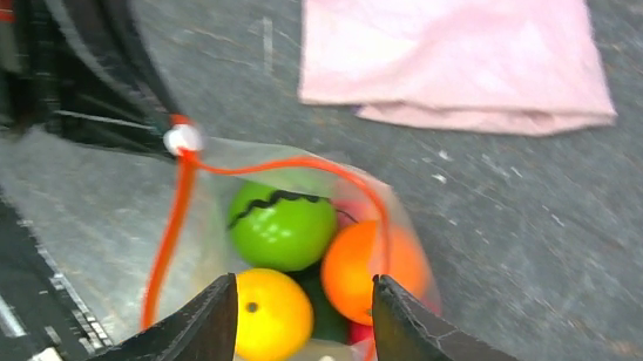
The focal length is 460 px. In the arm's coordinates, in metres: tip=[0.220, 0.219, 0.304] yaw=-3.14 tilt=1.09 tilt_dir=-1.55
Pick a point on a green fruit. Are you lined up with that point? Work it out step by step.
Green fruit: at (282, 230)
Going straight down, the gripper lands at: (316, 306)
Offset right in the picture ≈ -0.024 m
Offset up in the picture ≈ 0.053 m
Picture right, in the arm's axes = (cos(yaw), sin(yaw)) = (cos(-3.14), sin(-3.14)) = (-1.000, -0.002)
Picture up, in the arm's axes = (-sin(yaw), cos(yaw)) = (0.002, -1.000)
Move = offset right × picture right + offset up × picture up = -0.024 × (-1.000, -0.002) + 0.053 × (0.002, -1.000) = (0.024, -0.053) m
New position = tip + move = (0.220, 0.219) + (0.024, -0.053) = (0.244, 0.166) m
Distance to move = √(0.024² + (-0.053)²) = 0.058 m
Lined up (within 0.02 m)? 0.058 ≥ 0.02, so no
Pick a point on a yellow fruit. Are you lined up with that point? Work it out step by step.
Yellow fruit: at (275, 320)
Going straight down, the gripper lands at: (316, 306)
Offset right in the picture ≈ -0.026 m
Offset up in the picture ≈ -0.012 m
Picture right, in the arm's axes = (cos(yaw), sin(yaw)) = (cos(-3.14), sin(-3.14)) = (-1.000, -0.002)
Picture up, in the arm's axes = (-sin(yaw), cos(yaw)) = (0.002, -1.000)
Move = offset right × picture right + offset up × picture up = -0.026 × (-1.000, -0.002) + (-0.012) × (0.002, -1.000) = (0.026, 0.012) m
New position = tip + move = (0.220, 0.219) + (0.026, 0.012) = (0.246, 0.231) m
Distance to move = √(0.026² + 0.012²) = 0.029 m
Lined up (within 0.02 m)? 0.029 ≥ 0.02, so no
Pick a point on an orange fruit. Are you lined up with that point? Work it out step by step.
Orange fruit: at (347, 274)
Going straight down, the gripper lands at: (316, 306)
Offset right in the picture ≈ 0.023 m
Offset up in the picture ≈ 0.020 m
Picture right, in the arm's axes = (cos(yaw), sin(yaw)) = (cos(-3.14), sin(-3.14)) = (-1.000, -0.002)
Picture up, in the arm's axes = (-sin(yaw), cos(yaw)) = (0.002, -1.000)
Move = offset right × picture right + offset up × picture up = 0.023 × (-1.000, -0.002) + 0.020 × (0.002, -1.000) = (-0.023, -0.020) m
New position = tip + move = (0.220, 0.219) + (-0.023, -0.020) = (0.197, 0.199) m
Distance to move = √((-0.023)² + (-0.020)²) = 0.030 m
Lined up (within 0.02 m)? 0.030 ≥ 0.02, so no
